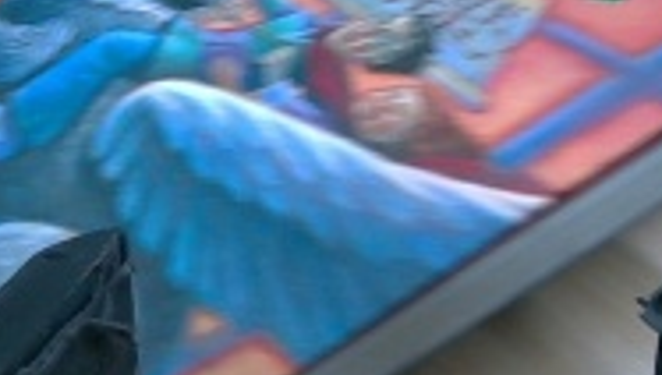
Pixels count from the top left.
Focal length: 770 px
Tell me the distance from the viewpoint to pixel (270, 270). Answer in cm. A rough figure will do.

That's 14 centimeters.

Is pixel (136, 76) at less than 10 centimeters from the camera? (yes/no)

no

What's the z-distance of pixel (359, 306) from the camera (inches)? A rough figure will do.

I'd estimate 5 inches.

